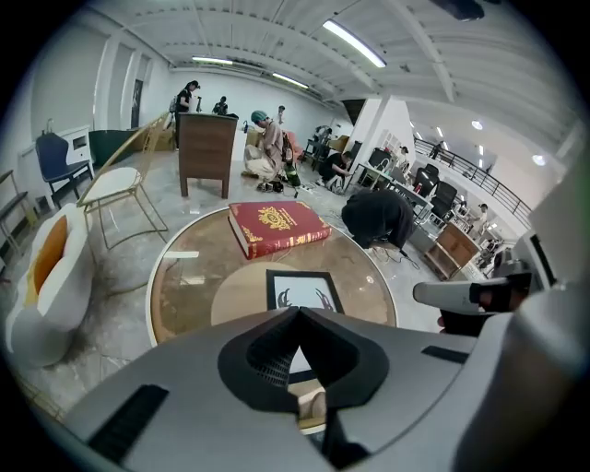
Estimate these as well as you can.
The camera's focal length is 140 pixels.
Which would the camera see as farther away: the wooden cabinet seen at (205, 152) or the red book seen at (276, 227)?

the wooden cabinet

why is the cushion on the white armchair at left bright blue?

It isn't blue, the cushion on that white chair is orange.

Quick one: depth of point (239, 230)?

29.9cm

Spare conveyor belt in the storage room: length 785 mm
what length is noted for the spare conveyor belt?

785 mm

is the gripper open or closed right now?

The gripper is partly open, with a gap between its dark fingertips.

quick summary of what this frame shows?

A fisheye view from above a gripper facing a round table with a thick book and a black-framed picture on it, in a large white room with chairs, wooden furniture and several people working.

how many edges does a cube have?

12 edges

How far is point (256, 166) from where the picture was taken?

160.6cm

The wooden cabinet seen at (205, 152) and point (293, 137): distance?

260.7cm

